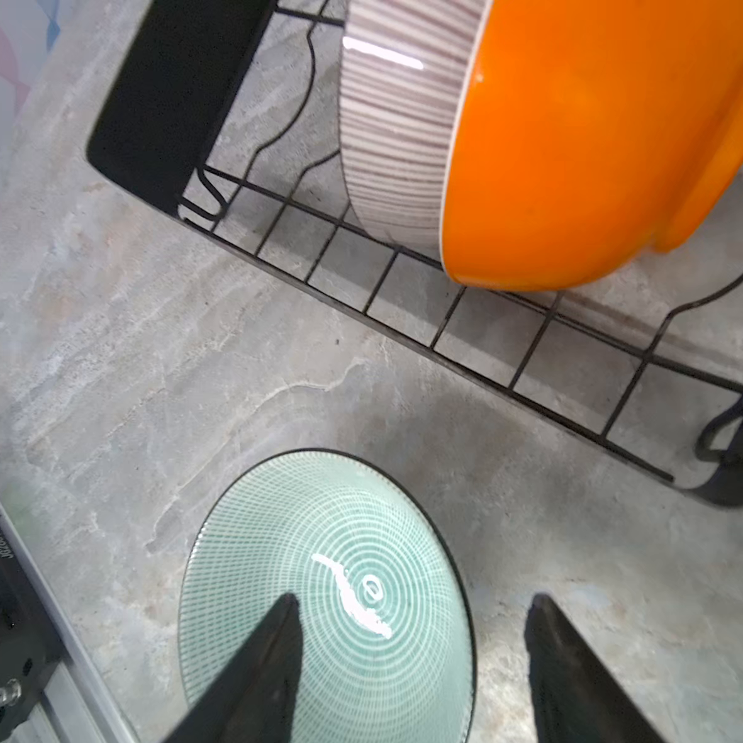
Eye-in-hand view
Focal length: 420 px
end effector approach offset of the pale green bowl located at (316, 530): 7.7 centimetres
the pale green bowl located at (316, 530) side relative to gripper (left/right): Left
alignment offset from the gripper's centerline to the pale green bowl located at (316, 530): 4.6 centimetres left / 5.3 centimetres down
